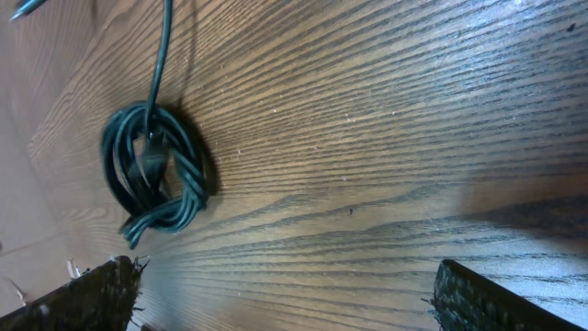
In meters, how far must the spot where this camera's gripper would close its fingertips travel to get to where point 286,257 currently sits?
0.096

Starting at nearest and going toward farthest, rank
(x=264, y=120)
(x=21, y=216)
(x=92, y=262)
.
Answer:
(x=264, y=120)
(x=92, y=262)
(x=21, y=216)

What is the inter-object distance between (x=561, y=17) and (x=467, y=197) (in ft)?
0.196

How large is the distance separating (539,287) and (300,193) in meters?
0.105

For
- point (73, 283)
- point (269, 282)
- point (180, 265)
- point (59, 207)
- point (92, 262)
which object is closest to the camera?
point (73, 283)

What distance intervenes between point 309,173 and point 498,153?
0.270ft

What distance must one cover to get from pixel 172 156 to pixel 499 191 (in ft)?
0.718

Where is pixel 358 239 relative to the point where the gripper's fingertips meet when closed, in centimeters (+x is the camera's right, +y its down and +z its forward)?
(3.3, 0.2, 5.2)

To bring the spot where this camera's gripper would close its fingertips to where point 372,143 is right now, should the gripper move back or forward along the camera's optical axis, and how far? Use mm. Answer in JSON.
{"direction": "forward", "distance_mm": 32}

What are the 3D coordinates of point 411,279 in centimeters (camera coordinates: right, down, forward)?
(5.4, 5.2, 13.5)

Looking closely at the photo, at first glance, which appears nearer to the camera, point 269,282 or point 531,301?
point 531,301

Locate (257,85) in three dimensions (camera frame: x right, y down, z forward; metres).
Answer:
(-0.018, -0.042, 0.159)

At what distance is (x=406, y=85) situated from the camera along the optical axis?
0.363ft

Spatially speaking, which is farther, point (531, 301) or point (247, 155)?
point (247, 155)

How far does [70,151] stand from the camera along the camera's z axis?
1.473ft

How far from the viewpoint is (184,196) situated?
0.702 ft

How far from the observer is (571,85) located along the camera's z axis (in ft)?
0.271

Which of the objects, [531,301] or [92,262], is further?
[92,262]

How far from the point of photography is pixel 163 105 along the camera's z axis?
22.8 centimetres

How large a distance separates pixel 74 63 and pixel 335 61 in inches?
13.10

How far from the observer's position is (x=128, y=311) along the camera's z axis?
0.281 feet

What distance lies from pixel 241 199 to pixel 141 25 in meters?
0.145

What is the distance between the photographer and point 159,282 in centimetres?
36.4

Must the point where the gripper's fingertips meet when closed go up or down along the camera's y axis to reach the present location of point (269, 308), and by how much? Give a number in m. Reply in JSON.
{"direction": "down", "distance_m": 0.072}

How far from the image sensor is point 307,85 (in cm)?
13.9

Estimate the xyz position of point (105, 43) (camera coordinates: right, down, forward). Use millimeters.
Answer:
(-165, -107, 262)

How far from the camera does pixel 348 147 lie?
135mm
